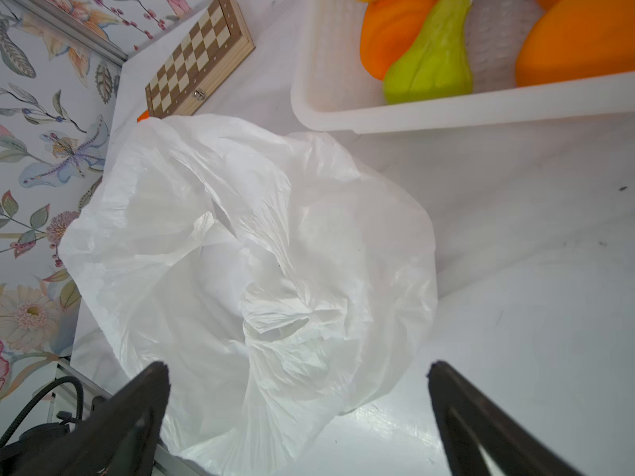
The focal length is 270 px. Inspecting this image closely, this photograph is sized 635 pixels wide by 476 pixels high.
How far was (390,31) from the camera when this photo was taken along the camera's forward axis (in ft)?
0.749

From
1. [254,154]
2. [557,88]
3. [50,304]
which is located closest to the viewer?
[557,88]

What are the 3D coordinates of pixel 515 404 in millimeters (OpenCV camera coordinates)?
(147, 116, 218)

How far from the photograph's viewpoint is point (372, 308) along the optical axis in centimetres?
17.9

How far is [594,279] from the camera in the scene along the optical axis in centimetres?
20.6

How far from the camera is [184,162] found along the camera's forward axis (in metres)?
0.200

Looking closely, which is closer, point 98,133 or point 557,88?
point 557,88

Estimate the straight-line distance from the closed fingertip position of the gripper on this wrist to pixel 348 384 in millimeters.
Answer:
95

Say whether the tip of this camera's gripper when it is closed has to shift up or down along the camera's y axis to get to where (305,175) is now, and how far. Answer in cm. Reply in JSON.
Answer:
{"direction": "up", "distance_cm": 9.0}

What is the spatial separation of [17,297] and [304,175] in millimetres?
741

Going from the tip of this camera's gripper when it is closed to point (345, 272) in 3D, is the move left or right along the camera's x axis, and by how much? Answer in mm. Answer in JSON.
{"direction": "right", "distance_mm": 28}

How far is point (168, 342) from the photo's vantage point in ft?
0.892

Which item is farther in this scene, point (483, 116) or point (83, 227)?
point (83, 227)

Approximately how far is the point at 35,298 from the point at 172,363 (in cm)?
57.2

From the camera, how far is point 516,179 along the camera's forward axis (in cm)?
23.2

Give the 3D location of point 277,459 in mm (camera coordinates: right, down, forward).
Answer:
(-30, 148, 196)

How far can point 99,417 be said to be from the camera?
0.066m

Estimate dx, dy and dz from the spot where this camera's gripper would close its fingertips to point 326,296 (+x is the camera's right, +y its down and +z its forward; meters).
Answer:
(0.015, -0.008, 0.095)

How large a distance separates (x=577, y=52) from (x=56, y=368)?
0.970m

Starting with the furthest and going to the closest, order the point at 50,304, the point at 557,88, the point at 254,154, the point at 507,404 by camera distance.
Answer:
the point at 50,304 > the point at 507,404 > the point at 254,154 > the point at 557,88

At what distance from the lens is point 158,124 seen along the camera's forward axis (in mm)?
205

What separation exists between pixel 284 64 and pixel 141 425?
40.9cm

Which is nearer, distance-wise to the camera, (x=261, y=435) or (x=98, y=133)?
(x=261, y=435)

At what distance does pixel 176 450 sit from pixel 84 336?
20.91 inches

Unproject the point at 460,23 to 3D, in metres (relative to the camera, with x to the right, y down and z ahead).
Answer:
(0.104, -0.148, 0.198)

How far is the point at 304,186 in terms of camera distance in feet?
0.637

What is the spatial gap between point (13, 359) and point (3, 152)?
41.5 centimetres
